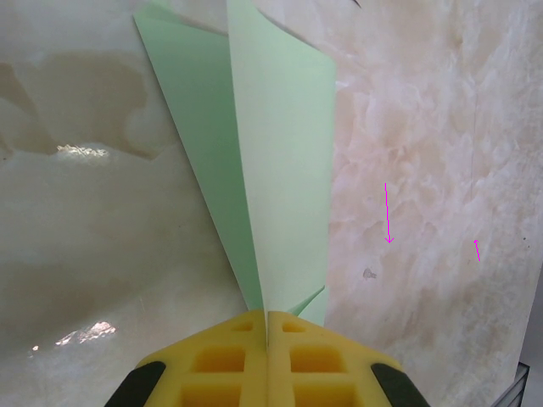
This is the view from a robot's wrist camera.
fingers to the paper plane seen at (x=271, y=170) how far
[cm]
6.1 centimetres.
